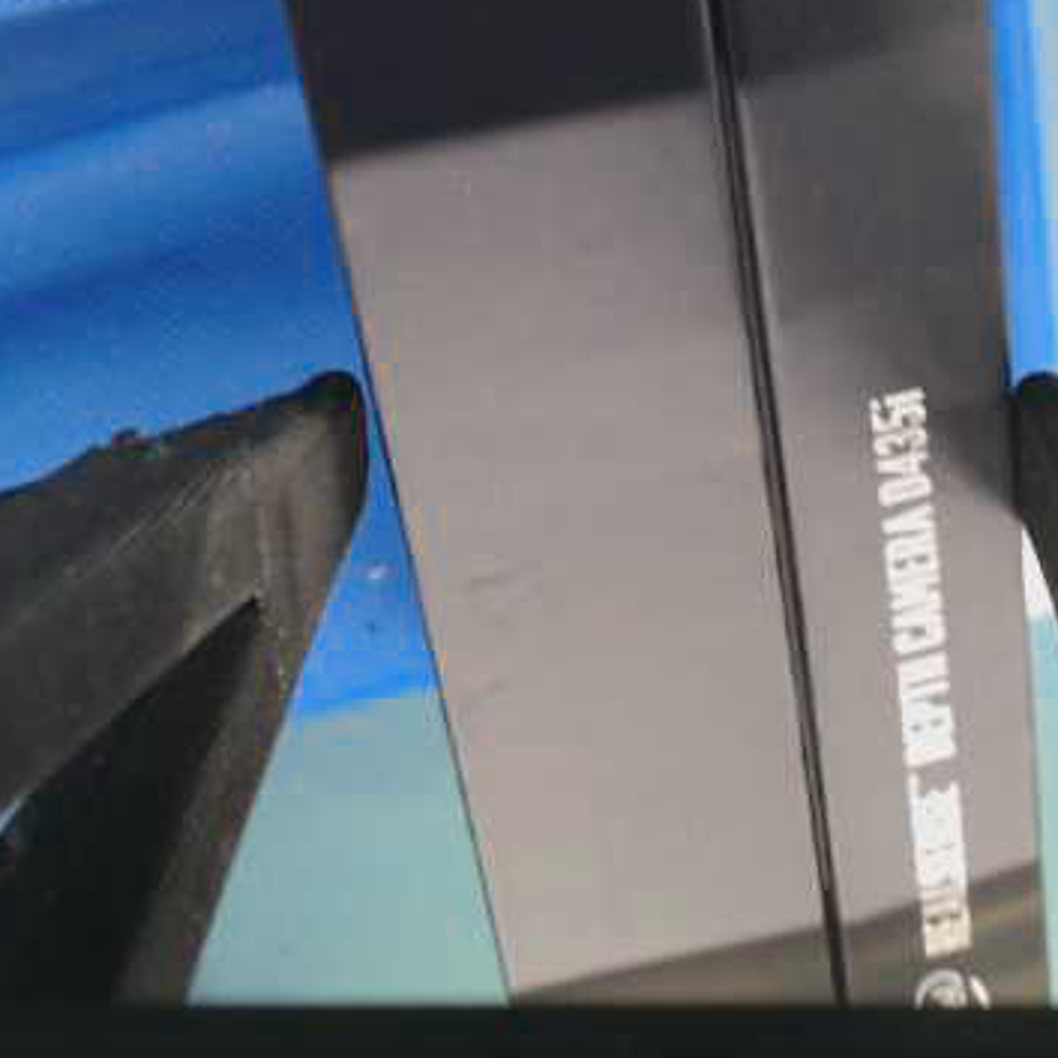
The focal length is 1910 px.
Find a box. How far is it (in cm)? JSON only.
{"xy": [690, 394], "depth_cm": 15.4}
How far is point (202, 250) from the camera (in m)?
0.24
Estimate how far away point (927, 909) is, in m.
0.18
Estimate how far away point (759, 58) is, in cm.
14.2
